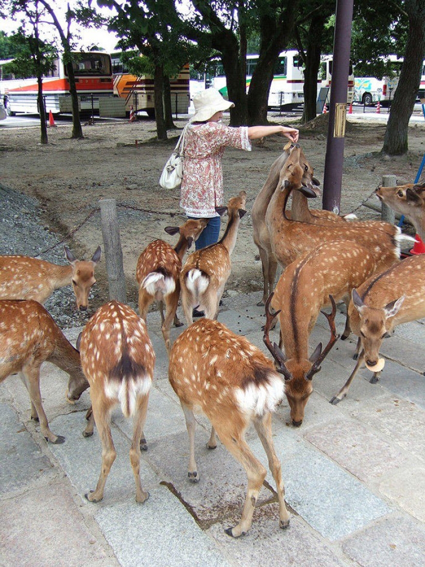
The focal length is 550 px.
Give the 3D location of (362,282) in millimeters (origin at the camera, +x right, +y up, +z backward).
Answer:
(1193, 8, -4363)

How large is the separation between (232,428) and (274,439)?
0.87m

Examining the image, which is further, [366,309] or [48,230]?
[48,230]

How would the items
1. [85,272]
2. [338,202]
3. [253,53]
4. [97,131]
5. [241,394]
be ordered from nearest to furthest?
[241,394]
[85,272]
[338,202]
[97,131]
[253,53]

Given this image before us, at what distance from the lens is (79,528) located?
8.84ft

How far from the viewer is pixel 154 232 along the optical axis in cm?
757

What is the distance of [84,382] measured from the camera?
11.9 feet

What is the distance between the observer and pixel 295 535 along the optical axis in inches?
104

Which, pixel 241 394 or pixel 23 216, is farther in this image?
pixel 23 216

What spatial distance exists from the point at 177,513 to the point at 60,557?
0.59m

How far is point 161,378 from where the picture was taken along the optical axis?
13.8 ft

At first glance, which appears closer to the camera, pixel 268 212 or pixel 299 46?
pixel 268 212

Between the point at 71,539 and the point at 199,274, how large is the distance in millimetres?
2098

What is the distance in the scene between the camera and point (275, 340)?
4.78 metres

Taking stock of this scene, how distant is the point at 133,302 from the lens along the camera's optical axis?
5625 millimetres

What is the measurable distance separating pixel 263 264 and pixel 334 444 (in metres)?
2.51

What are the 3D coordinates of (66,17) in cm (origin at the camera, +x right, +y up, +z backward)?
(-418, 760, -1565)

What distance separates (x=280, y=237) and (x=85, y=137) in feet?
49.4

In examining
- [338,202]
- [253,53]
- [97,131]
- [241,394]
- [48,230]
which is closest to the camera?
[241,394]

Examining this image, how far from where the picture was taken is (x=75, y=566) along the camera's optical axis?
8.07 ft

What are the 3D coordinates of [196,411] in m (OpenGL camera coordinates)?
(-0.09, -0.72, -3.10)

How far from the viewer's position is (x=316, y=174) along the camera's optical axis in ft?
37.8

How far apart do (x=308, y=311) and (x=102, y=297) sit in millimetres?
2497
